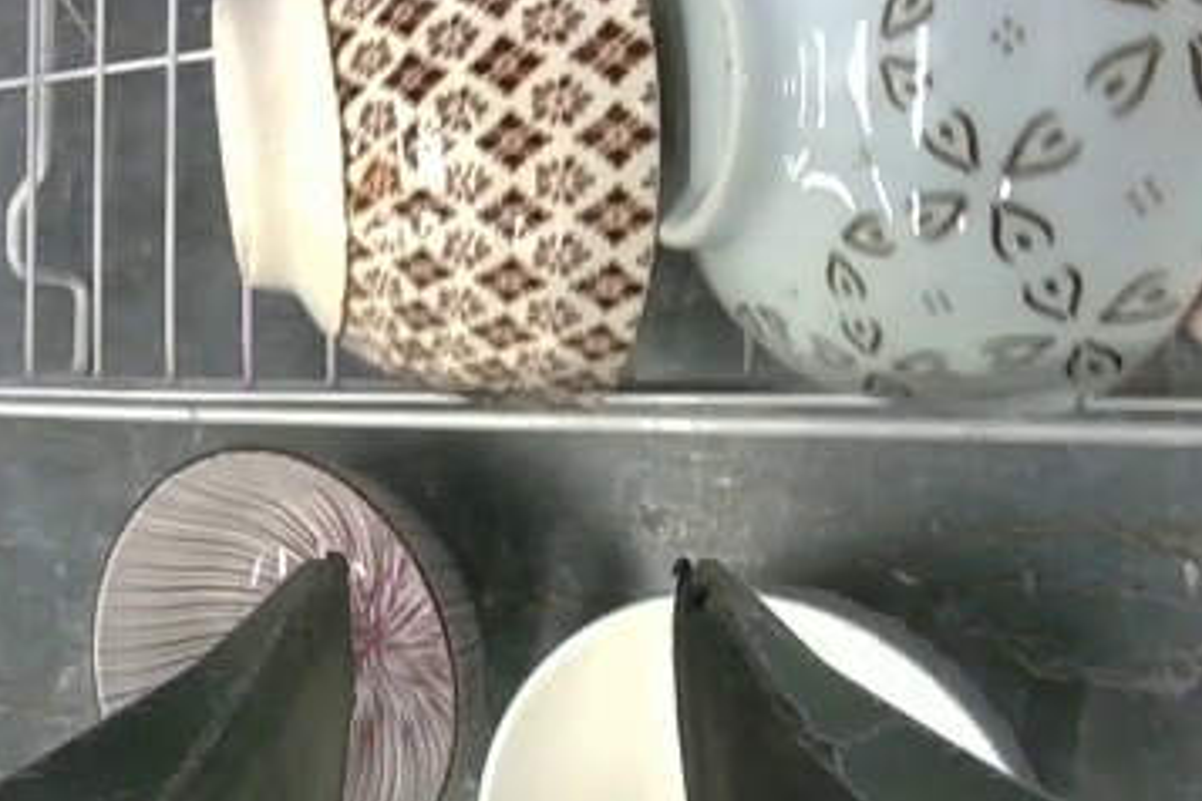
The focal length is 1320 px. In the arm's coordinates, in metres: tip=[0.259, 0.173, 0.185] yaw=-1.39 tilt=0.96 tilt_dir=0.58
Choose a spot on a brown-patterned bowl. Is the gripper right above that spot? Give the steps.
Brown-patterned bowl: at (436, 65)
Where the gripper would land: (885, 509)
Gap right in the picture ≈ -0.037 m
Gap up in the picture ≈ 0.075 m
Picture right, in the arm's axes = (cos(yaw), sin(yaw)) = (cos(-1.39), sin(-1.39)) = (0.180, -0.984)
Picture up, in the arm's axes = (-sin(yaw), cos(yaw)) = (0.984, 0.180)
Move = gap right × picture right + gap up × picture up = -0.037 × (0.180, -0.984) + 0.075 × (0.984, 0.180) = (0.067, 0.050) m
Target = tip + move = (0.259, 0.173) + (0.067, 0.050) = (0.326, 0.223) m
Distance to move = √(0.067² + 0.050²) = 0.084 m
Lined up (within 0.02 m)? 0.084 ≥ 0.02, so no
